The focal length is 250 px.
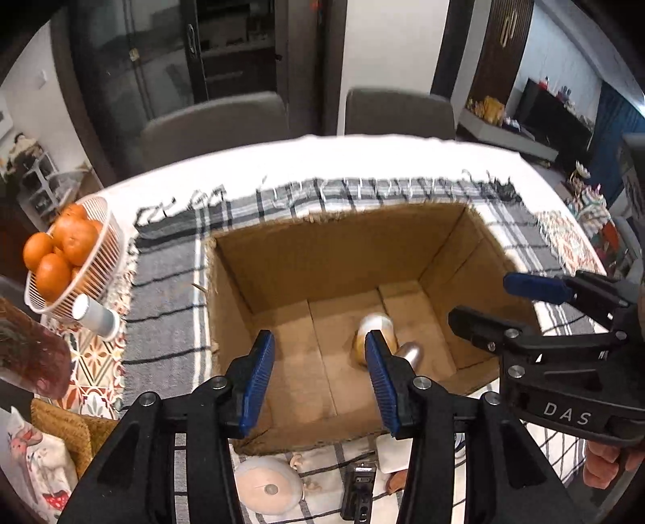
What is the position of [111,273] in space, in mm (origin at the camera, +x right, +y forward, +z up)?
(-346, 304, 0)

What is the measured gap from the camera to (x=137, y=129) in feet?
3.284

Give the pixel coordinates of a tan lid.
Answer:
[372,327]

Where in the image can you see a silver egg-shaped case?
(410, 354)

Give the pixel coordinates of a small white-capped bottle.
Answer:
[96,315]

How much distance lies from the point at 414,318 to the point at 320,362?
0.127 metres

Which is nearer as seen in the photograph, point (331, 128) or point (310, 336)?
point (310, 336)

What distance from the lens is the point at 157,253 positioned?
33.9cm

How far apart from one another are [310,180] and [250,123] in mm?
230

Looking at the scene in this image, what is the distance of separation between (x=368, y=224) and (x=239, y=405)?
0.166 m

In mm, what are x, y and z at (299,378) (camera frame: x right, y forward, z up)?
(-21, 249, -112)

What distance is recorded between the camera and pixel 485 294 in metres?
0.202

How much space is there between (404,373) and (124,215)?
0.553m

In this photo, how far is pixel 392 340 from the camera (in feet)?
0.809

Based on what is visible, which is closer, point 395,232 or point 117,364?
point 395,232

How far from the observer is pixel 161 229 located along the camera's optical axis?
364 millimetres

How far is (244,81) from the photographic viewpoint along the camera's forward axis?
3.937ft

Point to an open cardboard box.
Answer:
(334, 250)

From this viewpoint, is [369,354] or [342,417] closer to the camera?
[369,354]

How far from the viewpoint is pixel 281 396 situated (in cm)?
23.9

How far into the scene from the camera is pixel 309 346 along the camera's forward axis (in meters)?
0.266
